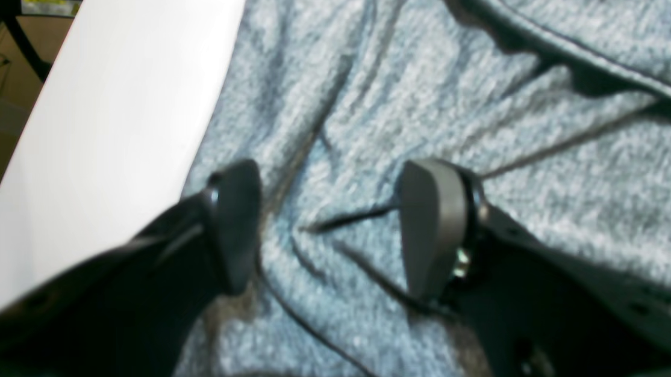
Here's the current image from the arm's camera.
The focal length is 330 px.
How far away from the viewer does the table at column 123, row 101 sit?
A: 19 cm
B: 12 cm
A
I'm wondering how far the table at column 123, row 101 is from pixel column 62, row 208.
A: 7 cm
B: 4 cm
A
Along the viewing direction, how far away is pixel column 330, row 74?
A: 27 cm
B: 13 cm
B
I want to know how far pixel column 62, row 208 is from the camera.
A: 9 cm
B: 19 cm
B
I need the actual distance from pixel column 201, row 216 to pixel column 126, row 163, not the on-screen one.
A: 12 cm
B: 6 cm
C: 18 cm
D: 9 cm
A
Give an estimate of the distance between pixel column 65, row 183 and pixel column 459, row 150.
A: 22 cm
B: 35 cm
A
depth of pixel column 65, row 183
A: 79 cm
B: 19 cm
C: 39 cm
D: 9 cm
B
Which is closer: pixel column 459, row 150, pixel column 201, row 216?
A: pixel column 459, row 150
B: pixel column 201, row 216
B
